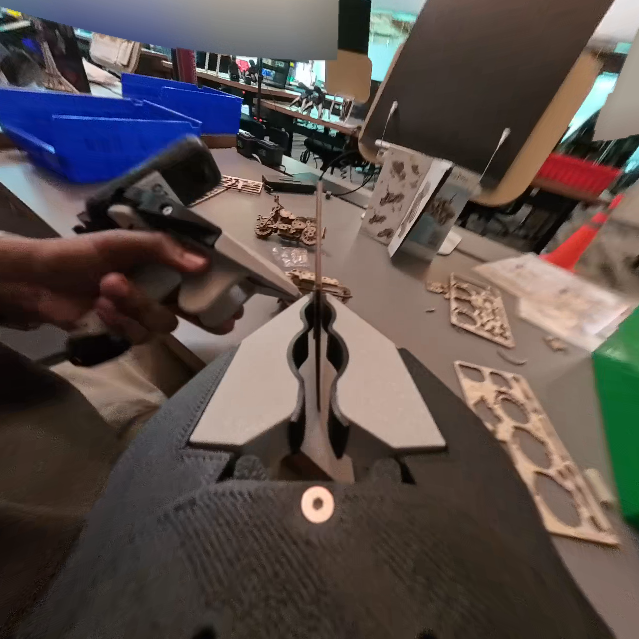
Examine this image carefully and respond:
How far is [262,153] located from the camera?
2.695 ft

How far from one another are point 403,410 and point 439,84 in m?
0.654

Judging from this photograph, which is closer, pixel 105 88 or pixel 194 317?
pixel 194 317

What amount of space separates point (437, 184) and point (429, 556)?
1.577ft

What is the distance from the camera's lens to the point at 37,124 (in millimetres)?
535

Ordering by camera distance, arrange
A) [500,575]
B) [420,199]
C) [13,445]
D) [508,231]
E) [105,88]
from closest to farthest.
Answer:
[500,575]
[13,445]
[420,199]
[105,88]
[508,231]

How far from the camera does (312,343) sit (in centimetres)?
30.5

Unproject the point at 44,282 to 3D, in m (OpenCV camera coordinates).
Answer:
(-0.184, -0.025, 0.179)

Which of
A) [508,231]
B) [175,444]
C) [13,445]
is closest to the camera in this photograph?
[175,444]

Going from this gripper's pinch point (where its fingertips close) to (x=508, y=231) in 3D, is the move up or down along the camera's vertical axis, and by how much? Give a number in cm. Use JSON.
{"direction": "up", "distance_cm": 106.0}

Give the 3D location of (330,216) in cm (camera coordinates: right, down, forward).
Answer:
(2.5, -23.6, 61.6)

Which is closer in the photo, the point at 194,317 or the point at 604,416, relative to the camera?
the point at 194,317

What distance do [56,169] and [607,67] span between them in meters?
5.880

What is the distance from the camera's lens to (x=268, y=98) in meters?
2.215

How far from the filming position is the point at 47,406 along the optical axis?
194 millimetres

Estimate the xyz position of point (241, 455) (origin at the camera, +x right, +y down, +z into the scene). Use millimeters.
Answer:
(-18, 32, 63)

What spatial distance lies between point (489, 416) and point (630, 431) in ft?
0.428

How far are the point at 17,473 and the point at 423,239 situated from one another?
59.1cm

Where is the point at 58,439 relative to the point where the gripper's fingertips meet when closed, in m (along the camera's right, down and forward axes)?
(-0.174, 0.094, 0.026)

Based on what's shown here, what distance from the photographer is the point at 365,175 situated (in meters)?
2.514

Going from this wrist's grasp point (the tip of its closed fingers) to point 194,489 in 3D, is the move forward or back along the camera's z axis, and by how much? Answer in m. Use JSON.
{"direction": "back", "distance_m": 0.097}

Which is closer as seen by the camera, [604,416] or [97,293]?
[97,293]

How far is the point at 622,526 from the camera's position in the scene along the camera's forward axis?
22.6 centimetres

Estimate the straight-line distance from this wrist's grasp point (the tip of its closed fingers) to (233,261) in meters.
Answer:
0.069

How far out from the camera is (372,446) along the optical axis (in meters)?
0.066

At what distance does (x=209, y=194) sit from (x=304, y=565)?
25.47 inches

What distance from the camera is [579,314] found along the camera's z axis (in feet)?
1.635
